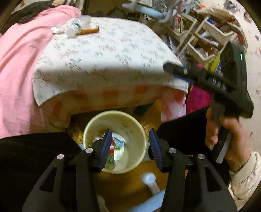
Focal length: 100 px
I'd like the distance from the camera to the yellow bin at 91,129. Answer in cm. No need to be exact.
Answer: It's about 33 centimetres away.
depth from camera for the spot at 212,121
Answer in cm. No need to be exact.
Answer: 13 centimetres or so.
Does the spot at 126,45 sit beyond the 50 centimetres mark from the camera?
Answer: no
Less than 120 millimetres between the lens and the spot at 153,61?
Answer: no
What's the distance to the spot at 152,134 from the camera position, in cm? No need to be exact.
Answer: About 11 centimetres from the camera.
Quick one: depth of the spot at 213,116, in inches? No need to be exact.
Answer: I'd estimate 5 inches.
